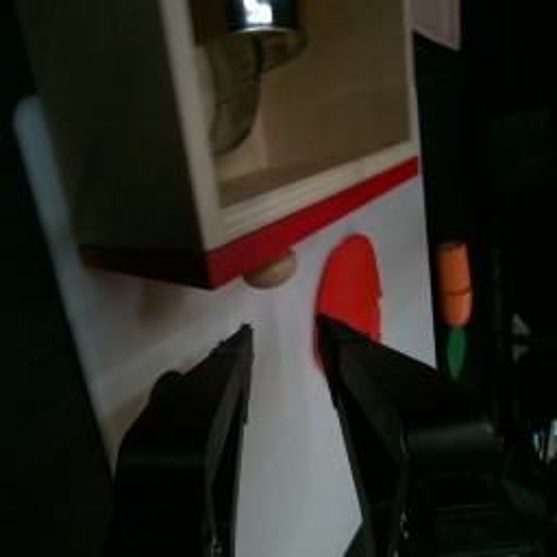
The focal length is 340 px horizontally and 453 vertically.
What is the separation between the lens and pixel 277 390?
0.21 meters

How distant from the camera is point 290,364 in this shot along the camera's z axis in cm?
21.4

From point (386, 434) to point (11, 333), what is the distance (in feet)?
0.41

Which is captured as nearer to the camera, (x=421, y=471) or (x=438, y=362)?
(x=421, y=471)

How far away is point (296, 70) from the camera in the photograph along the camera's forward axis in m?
0.15

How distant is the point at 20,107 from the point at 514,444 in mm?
822

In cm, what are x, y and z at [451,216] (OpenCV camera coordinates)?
(22.0, -6.0, 42.9)

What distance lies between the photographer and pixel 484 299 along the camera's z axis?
545 mm

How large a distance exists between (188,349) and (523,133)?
1.673 ft

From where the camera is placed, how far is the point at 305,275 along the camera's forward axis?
0.726 ft

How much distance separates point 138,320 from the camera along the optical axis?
0.476 feet

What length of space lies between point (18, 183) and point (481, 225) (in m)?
0.58

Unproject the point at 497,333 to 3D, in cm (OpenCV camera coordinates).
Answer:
(40.7, 7.6, 62.7)

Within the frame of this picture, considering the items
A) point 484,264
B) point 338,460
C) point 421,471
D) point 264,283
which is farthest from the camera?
point 484,264

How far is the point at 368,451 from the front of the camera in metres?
0.11

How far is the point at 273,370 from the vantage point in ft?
0.67

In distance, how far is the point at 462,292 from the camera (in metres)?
0.38

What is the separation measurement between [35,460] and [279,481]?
0.13m

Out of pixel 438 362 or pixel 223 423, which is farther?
pixel 438 362

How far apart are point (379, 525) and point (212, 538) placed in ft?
0.17

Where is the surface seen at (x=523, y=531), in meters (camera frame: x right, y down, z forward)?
(0.046, 0.036, 0.064)

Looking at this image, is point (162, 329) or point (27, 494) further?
point (162, 329)

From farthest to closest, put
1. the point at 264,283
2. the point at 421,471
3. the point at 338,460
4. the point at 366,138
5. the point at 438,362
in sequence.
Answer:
the point at 438,362, the point at 338,460, the point at 366,138, the point at 264,283, the point at 421,471
